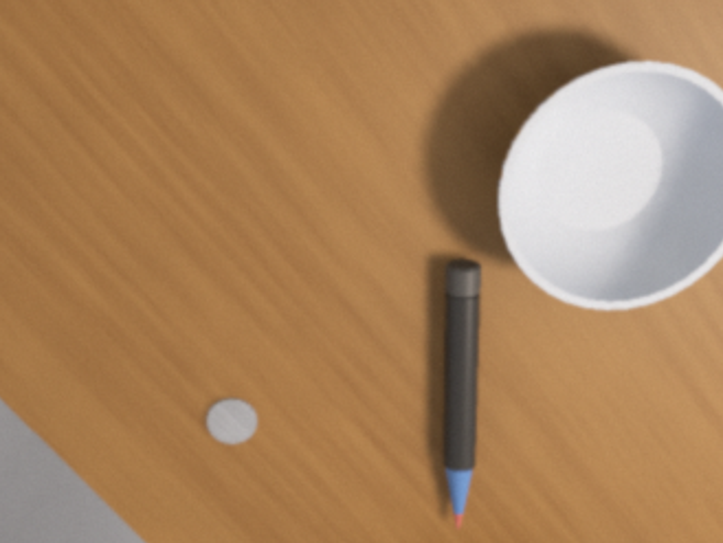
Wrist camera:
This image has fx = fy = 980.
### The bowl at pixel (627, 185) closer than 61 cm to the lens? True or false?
true

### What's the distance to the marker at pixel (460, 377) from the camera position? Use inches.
15.6 in

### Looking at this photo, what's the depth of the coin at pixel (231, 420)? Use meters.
0.405 m

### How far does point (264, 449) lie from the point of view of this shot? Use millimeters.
414 mm

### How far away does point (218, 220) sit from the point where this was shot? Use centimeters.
37.7 cm

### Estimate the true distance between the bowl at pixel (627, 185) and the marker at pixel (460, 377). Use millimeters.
97 mm

